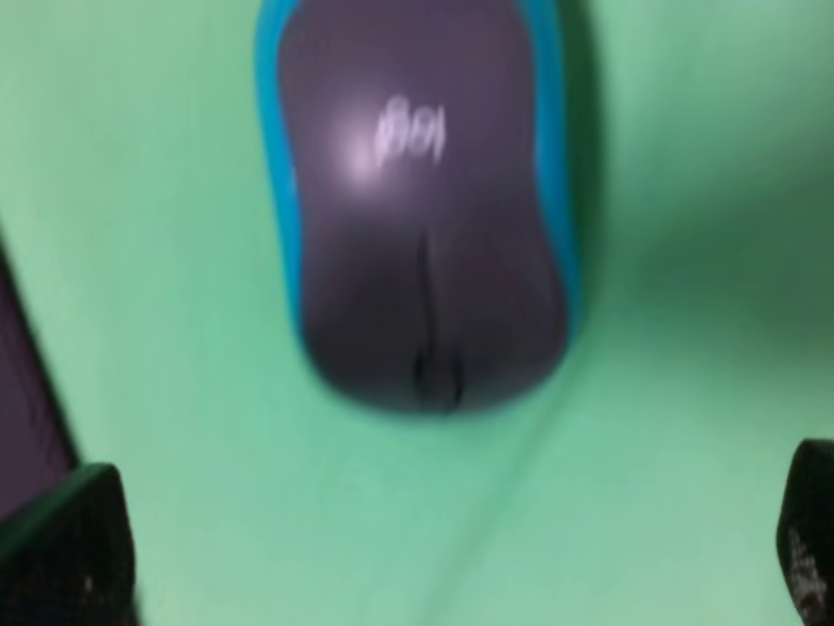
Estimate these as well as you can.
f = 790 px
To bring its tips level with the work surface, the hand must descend 6.0 cm.
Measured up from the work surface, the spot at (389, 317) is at 2.7 cm.
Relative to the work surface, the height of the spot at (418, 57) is 2.8 cm.
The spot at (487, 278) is 2.8 cm above the work surface.
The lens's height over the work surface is 16.4 cm.
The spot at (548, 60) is 2.1 cm above the work surface.
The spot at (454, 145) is 2.9 cm above the work surface.
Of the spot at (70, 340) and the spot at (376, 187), the spot at (70, 340) is lower.
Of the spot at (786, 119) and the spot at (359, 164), the spot at (786, 119) is lower.
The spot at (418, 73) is 2.8 cm above the work surface.
